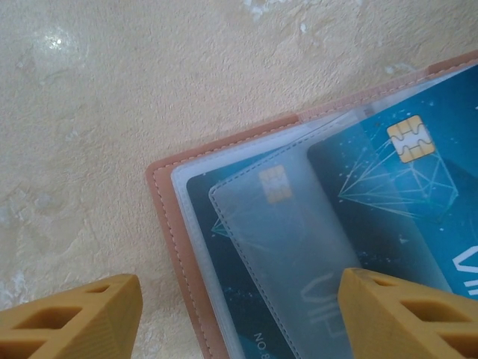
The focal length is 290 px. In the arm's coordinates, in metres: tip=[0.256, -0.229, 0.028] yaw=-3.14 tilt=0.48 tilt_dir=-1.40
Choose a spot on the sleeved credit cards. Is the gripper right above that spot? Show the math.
Sleeved credit cards: at (389, 194)
Going straight down, the gripper lands at: (239, 279)
Gap right in the image ~ 0.046 m
Gap up in the image ~ 0.030 m
Image right, in the arm's axes = (cos(yaw), sin(yaw)) = (cos(-3.14), sin(-3.14)) = (-1.000, -0.002)
Image up, in the arm's axes = (-sin(yaw), cos(yaw)) = (0.002, -1.000)
Move = gap right * image right + gap up * image up = 0.046 * (-1.000, -0.002) + 0.030 * (0.002, -1.000) = (-0.046, -0.030) m
Goal = tip + move = (0.256, -0.229) + (-0.046, -0.030) = (0.210, -0.259) m
Distance to move = sqrt((-0.046)**2 + (-0.030)**2) = 0.055 m
Lined up (within 0.02 m)? 0.055 >= 0.02, so no
